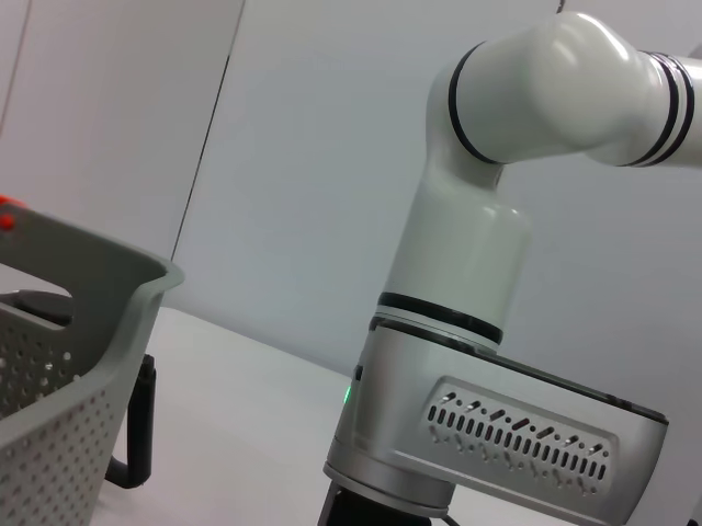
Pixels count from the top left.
Between the point at column 44, row 393 and the point at column 213, row 354, the one that comes first in depth is the point at column 44, row 393.
From the lens, the point at column 168, row 42 is about 78.9 cm away.
From the lens, the point at column 217, row 388 is about 70.8 cm away.
